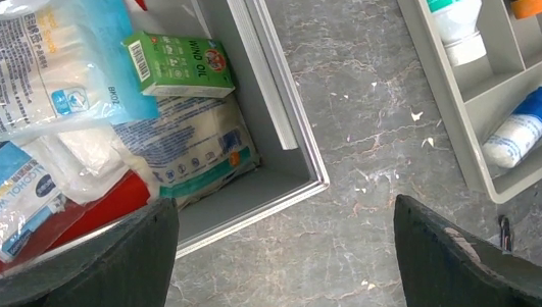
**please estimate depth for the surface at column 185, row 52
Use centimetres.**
26.2 cm

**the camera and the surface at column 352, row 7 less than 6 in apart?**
No

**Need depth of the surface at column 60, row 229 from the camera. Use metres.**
0.265 m

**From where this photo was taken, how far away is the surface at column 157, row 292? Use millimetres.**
126 mm

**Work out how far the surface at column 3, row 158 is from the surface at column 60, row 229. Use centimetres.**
5.2 cm

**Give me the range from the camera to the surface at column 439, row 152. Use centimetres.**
36.5 cm

